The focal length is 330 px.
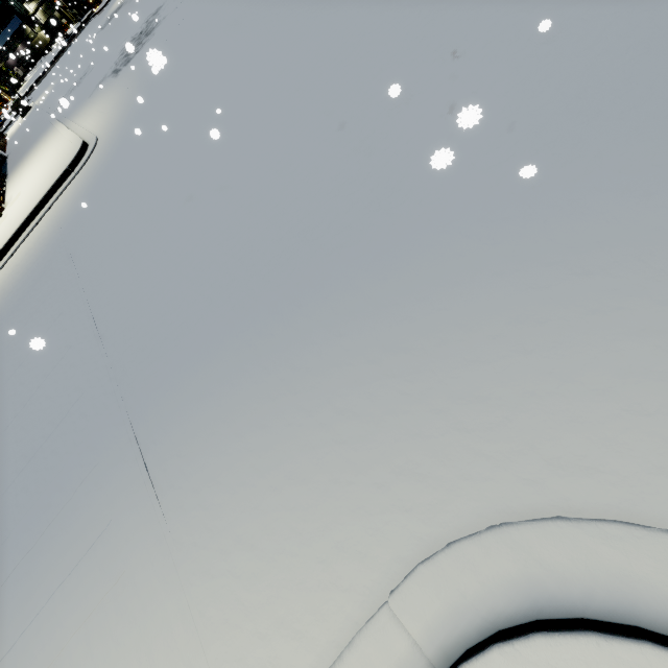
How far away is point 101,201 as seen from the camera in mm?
8414

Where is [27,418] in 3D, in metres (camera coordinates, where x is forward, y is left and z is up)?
(5.48, 5.03, -1.38)

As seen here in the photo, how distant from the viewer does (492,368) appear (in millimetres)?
2207

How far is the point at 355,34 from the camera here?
5.16m

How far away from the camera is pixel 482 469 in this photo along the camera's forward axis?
2.01 m

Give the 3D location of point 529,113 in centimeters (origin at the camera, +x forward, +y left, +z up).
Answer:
(290, -170, 191)

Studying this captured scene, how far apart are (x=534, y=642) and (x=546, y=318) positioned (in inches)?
66.1

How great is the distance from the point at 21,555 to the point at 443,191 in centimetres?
623

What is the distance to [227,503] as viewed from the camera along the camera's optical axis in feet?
9.27

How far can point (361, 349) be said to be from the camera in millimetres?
2785

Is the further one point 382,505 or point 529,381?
point 382,505

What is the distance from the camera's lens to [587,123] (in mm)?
2578

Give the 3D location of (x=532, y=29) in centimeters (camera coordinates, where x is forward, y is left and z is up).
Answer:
(329, -196, 300)

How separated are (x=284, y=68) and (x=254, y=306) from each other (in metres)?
5.04

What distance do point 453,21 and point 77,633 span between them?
24.9 feet

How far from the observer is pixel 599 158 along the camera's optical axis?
95.1 inches

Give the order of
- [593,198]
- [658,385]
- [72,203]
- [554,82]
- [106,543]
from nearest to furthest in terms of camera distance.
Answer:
1. [658,385]
2. [593,198]
3. [554,82]
4. [106,543]
5. [72,203]

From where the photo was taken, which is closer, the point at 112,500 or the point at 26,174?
the point at 112,500

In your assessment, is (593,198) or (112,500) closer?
(593,198)

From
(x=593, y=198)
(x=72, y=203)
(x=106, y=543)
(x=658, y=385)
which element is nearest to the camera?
(x=658, y=385)

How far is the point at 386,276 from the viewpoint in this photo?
117 inches

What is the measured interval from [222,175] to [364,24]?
3.17 metres

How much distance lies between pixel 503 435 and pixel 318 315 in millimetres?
1820
